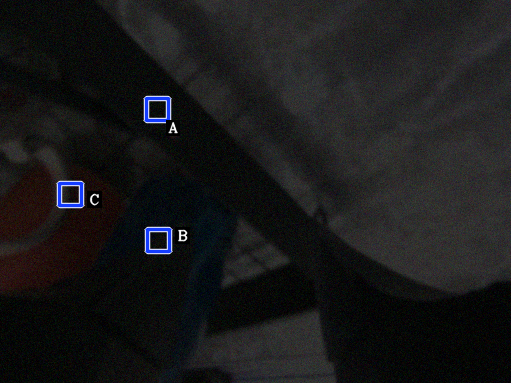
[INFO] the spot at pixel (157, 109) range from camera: 15 cm
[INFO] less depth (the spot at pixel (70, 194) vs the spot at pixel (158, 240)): The spot at pixel (158, 240)
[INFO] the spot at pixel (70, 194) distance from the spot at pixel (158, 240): 12 cm
